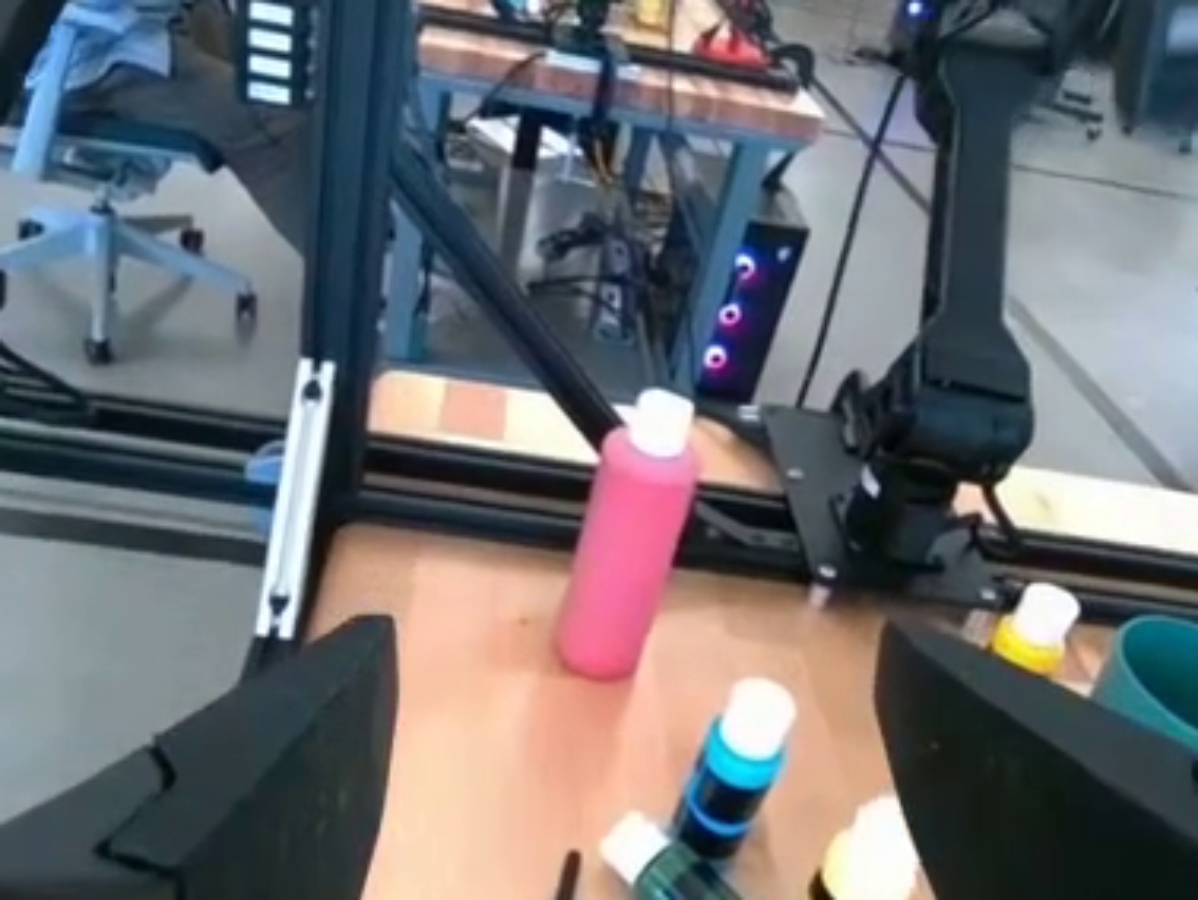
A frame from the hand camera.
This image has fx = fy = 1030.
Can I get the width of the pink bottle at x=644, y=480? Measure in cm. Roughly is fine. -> 5 centimetres
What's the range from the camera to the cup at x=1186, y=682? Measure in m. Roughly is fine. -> 0.49 metres
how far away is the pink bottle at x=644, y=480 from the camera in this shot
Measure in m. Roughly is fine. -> 0.49 metres
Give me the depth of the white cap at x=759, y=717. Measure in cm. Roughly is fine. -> 42 centimetres
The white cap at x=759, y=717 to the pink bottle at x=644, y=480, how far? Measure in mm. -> 125 millimetres
